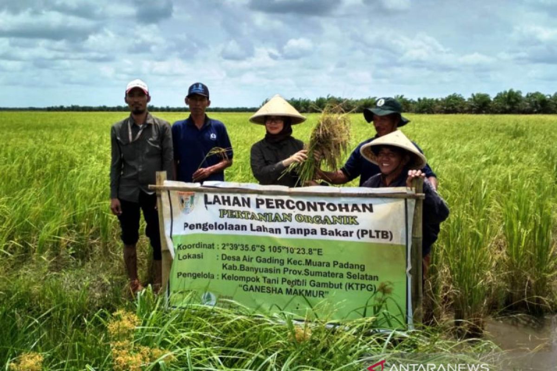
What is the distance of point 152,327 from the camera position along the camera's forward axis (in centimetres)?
226

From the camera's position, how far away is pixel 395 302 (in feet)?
8.73

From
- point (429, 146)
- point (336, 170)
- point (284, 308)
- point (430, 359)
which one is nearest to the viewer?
point (430, 359)

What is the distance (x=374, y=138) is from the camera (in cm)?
314

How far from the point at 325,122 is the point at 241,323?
1.42 m

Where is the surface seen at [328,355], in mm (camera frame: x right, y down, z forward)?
(260, 885, 2365)

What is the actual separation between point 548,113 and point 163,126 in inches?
2845

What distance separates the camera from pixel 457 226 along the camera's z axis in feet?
12.1

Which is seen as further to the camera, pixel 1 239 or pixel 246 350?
pixel 1 239

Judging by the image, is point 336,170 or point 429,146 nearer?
point 336,170

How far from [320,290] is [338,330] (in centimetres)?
29

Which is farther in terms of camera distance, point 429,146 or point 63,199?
point 429,146

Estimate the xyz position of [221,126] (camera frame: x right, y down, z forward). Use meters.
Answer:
(-0.49, -0.51, 3.92)

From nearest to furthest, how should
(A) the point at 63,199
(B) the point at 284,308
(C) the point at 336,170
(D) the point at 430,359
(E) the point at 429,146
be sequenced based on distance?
(D) the point at 430,359
(B) the point at 284,308
(C) the point at 336,170
(A) the point at 63,199
(E) the point at 429,146

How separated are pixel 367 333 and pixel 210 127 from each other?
6.91ft

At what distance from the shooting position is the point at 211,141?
382cm

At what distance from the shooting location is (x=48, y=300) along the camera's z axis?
128 inches

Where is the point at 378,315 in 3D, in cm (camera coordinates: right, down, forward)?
(58, 75, 264)

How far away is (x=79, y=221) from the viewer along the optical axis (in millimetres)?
4590

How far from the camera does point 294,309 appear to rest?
8.98ft

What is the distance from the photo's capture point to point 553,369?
110 inches

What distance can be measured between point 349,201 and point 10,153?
6982 mm

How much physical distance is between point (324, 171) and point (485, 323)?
5.37ft
